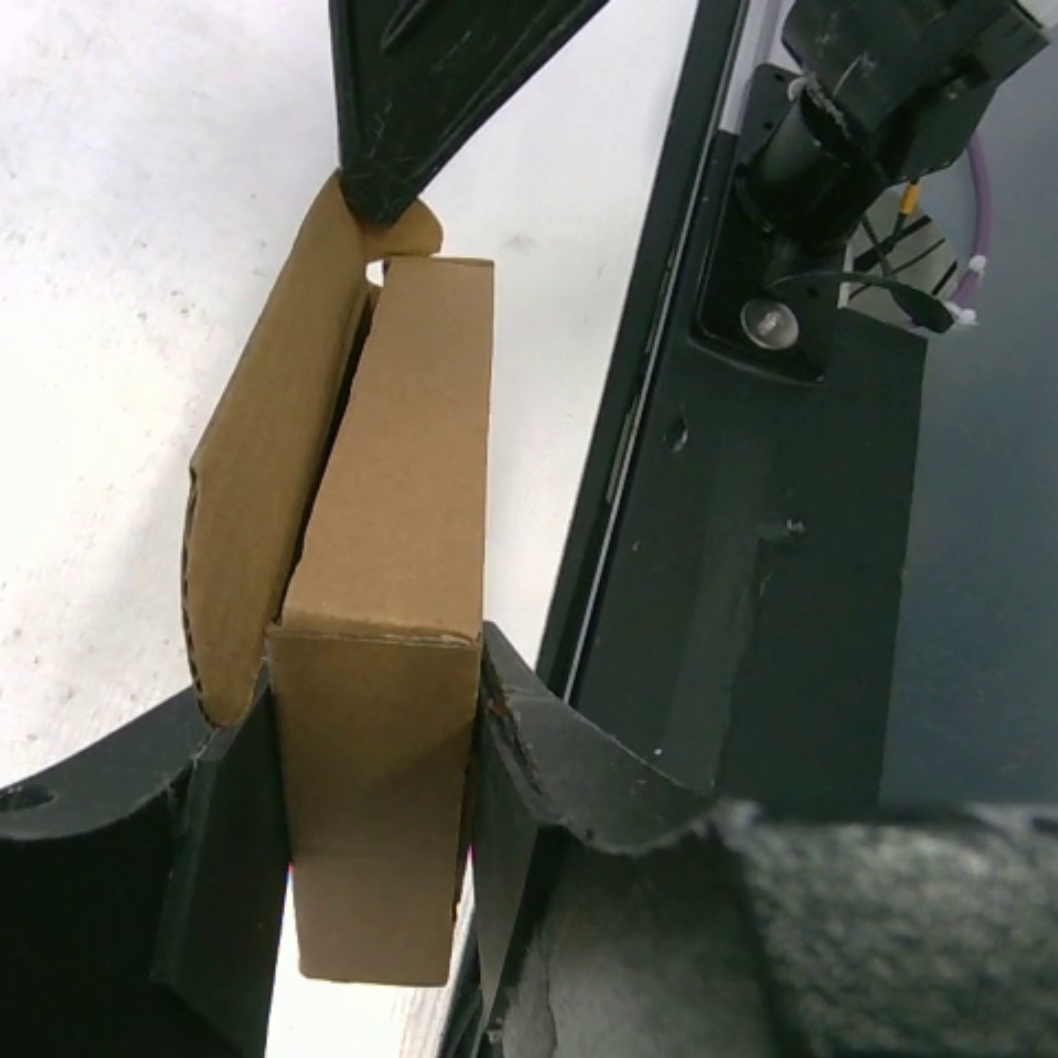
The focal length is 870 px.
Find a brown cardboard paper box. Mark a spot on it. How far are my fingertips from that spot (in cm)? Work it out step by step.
Where the fingertips would meet: pixel (383, 639), depth ≈ 14.9 cm
Brown cardboard paper box: pixel (336, 472), depth ≈ 12.7 cm
Forward = object depth - fingertip depth = 12.7 - 14.9 = -2.2 cm
Right of the fingertips ≈ -0.6 cm
Down from the fingertips ≈ -2.7 cm
Straight-line distance = √(forward² + right² + down²) = √((-2.2)² + (-0.6)² + (-2.7)²) = 3.5 cm
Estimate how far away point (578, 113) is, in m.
0.460
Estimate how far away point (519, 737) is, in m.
0.092
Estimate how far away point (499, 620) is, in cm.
35.3
